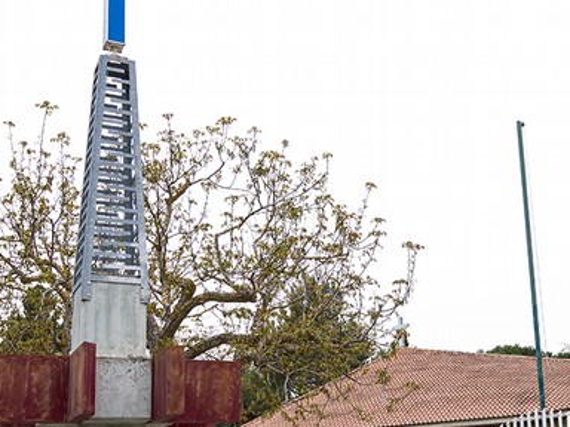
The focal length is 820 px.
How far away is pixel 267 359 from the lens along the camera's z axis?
13.5 m

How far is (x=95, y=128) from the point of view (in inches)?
265

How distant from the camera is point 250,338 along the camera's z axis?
44.4ft

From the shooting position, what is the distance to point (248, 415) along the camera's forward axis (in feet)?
47.8

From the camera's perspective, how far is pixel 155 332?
44.9ft

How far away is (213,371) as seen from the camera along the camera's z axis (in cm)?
592

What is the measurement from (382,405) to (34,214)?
14.4 m

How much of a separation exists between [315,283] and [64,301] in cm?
405

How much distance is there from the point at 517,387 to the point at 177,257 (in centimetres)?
1287

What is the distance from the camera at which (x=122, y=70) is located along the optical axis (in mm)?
7064

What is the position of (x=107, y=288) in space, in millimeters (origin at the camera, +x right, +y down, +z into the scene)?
(-1280, 554, 6133)

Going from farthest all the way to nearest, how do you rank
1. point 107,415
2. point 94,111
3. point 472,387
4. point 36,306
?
point 472,387 > point 36,306 > point 94,111 > point 107,415

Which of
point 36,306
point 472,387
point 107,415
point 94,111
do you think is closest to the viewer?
point 107,415

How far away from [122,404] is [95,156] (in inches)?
78.4

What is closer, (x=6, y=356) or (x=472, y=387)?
(x=6, y=356)

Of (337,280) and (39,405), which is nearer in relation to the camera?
(39,405)

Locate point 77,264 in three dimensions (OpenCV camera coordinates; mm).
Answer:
(-1558, 399, 6436)

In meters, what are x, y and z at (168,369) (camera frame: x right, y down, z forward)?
(-0.79, 1.08, 5.67)

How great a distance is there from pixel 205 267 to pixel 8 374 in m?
8.12

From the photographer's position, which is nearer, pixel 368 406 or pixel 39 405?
pixel 39 405

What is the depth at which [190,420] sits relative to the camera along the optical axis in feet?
19.0

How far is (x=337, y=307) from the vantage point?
13836 millimetres

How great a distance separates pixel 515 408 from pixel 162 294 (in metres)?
11.0
